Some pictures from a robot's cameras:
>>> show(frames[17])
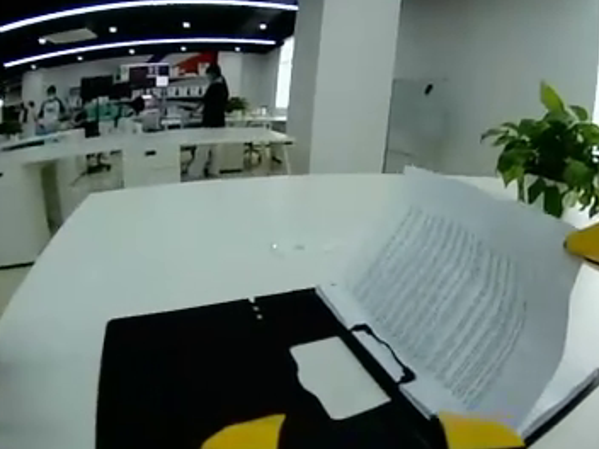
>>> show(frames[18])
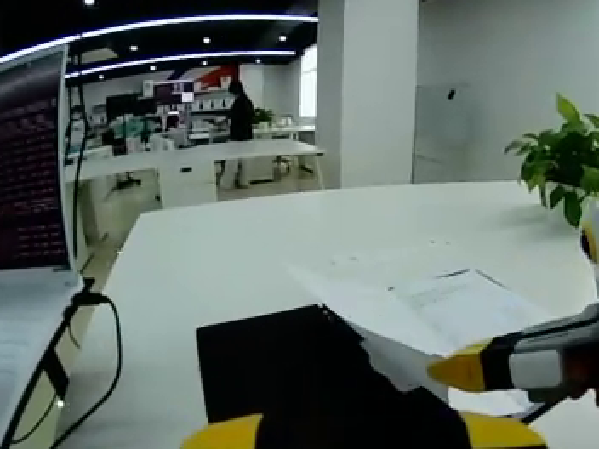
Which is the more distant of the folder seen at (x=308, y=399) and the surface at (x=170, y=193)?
Looks like the surface at (x=170, y=193).

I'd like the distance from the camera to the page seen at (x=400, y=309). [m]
Roughly 0.48m.

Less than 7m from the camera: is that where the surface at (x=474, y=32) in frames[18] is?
Yes.

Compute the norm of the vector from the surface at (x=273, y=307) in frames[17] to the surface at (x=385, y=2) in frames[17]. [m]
About 3.10m apart.

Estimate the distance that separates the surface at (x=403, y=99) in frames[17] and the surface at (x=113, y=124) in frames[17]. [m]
Just about 4.21m.

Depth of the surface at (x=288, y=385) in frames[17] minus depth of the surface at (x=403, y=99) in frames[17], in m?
Something like -3.19m.

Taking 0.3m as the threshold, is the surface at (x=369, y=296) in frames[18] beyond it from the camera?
Yes.

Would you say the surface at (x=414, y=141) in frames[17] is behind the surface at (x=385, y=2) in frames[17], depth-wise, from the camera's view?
Yes.

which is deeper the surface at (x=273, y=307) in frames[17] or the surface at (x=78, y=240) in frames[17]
The surface at (x=78, y=240) in frames[17], it's more distant.

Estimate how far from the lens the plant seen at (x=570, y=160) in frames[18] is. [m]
I'd say 0.76m.

